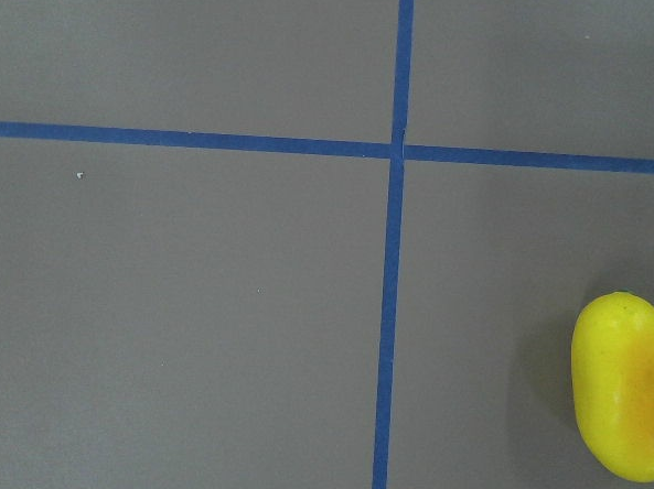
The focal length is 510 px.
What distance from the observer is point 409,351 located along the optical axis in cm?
35.3

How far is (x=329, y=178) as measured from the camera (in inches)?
13.70

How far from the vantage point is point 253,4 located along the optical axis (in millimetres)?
343

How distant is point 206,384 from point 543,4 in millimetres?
346

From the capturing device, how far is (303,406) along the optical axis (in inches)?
13.86

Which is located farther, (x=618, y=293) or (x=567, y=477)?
(x=567, y=477)

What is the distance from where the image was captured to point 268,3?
34.3cm

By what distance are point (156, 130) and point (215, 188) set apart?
55 mm

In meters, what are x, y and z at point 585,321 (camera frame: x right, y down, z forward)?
(0.162, 0.048, 0.321)

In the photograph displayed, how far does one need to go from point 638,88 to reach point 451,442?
0.907 feet

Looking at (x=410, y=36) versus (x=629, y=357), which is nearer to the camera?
(x=629, y=357)

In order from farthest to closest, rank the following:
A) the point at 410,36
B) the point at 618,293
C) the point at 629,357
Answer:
the point at 410,36 > the point at 618,293 > the point at 629,357

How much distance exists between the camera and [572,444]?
35.8cm

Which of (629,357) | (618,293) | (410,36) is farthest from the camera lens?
(410,36)

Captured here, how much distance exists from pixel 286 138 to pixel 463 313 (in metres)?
0.171

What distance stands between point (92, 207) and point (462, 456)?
307mm

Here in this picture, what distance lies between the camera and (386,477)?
0.354 metres

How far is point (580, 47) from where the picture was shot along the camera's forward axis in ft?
1.148

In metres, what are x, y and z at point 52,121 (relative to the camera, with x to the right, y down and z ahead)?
(-0.183, -0.082, 0.342)

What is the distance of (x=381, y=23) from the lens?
13.60 inches

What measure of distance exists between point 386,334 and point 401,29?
0.680 ft

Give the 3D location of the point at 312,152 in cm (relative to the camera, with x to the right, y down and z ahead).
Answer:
(-1.0, -6.2, 34.7)

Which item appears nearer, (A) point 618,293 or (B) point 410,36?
(A) point 618,293
